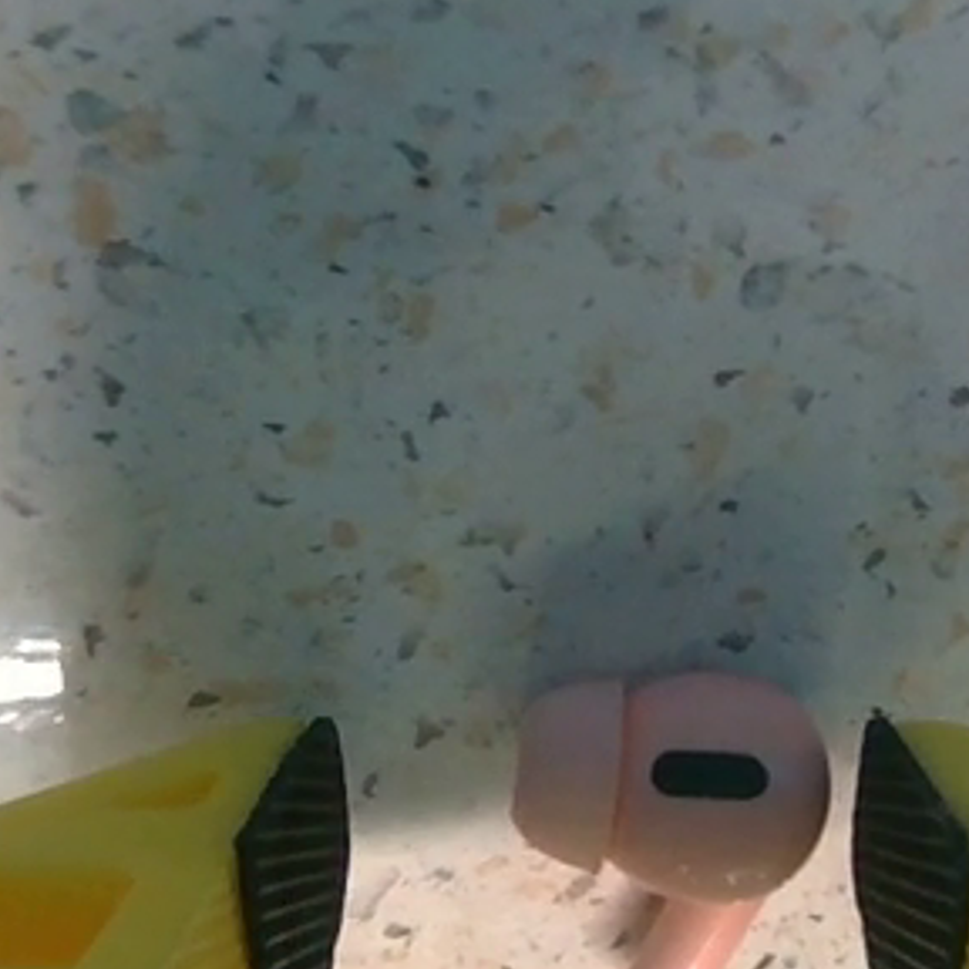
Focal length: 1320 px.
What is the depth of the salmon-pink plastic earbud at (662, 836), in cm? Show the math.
Actual size ≈ 2.0 cm
Opposite edges: (522, 738), (759, 903)
Apparent size = √((759 − 522)² + (903 − 738)²) = 289 px
Depth = focal length × actual size / apparent size = 1320 × 2.0 / 289 = 9.1 cm
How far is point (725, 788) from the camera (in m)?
0.087
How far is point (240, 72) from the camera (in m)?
0.084
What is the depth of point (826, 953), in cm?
10.6
